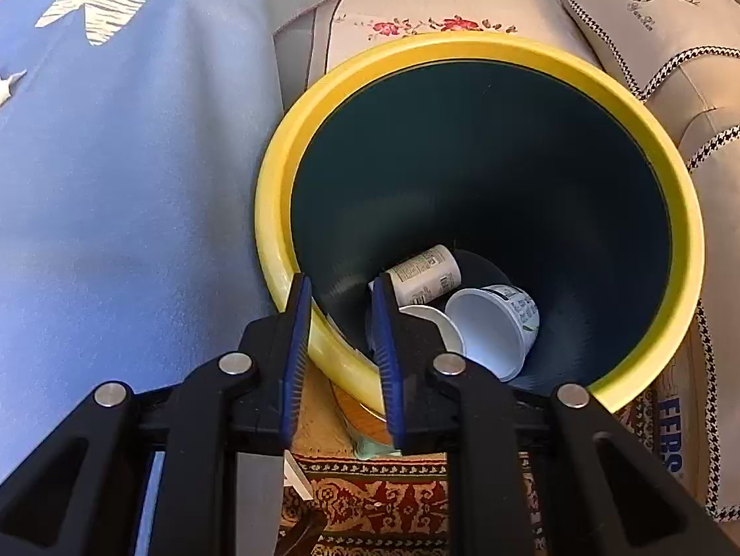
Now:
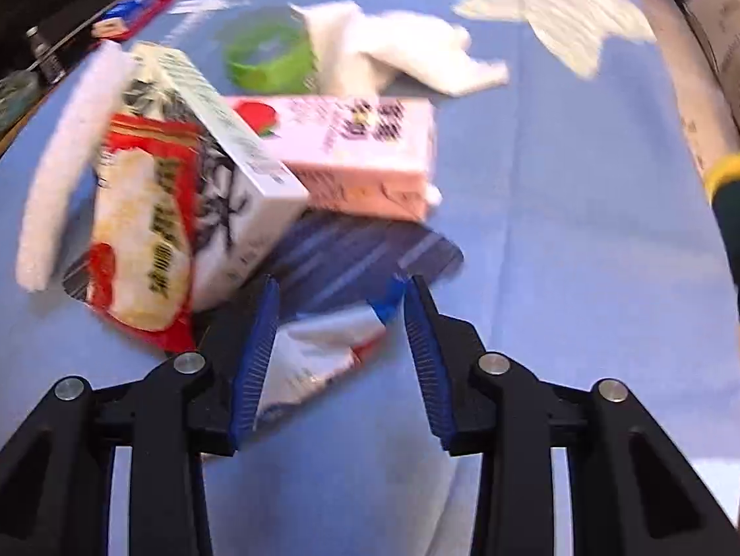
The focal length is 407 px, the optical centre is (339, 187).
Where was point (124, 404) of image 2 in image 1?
on the gripper
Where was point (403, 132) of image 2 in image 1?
out of view
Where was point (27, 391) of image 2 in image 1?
out of view
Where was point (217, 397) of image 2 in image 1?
on the gripper
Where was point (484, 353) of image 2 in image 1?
on the gripper
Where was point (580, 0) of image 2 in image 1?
out of view
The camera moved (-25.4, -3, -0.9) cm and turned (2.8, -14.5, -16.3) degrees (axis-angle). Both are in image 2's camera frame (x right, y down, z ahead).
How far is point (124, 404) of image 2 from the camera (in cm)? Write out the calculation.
Match in image 1: it moves with the camera, so can't triangulate
Estimated depth ≈ 6.5 cm
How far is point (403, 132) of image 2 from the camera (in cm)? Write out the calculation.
Match in image 1: out of view, so can't triangulate
Estimated depth ≈ 19.0 cm
